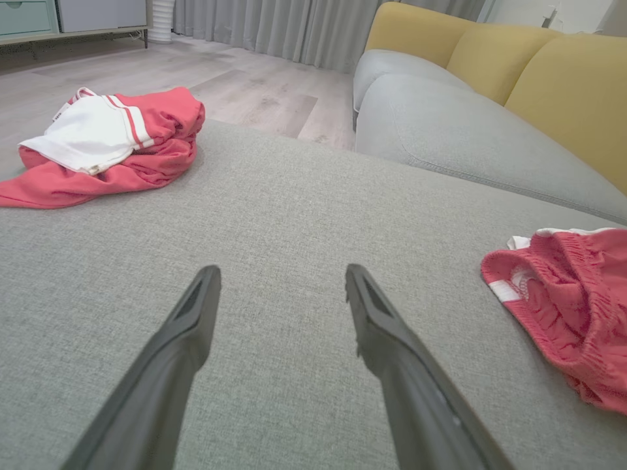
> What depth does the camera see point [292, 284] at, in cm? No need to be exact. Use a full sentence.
The camera sees point [292, 284] at a depth of 22 centimeters.
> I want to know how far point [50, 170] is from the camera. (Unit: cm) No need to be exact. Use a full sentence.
Point [50, 170] has a depth from the camera of 25 centimeters.
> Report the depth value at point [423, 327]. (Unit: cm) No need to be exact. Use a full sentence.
The estimated depth of point [423, 327] from the camera is 22 centimeters.
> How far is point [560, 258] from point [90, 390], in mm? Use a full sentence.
Point [560, 258] and point [90, 390] are 334 millimeters apart.
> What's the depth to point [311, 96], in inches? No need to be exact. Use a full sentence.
Seen from the camera, point [311, 96] lies at a depth of 90 inches.
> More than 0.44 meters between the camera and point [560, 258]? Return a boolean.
false
